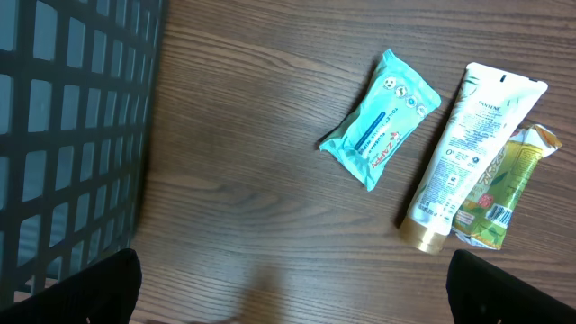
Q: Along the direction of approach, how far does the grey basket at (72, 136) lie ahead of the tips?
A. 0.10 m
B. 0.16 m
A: A
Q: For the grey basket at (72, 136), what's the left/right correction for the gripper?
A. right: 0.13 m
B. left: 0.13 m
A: B
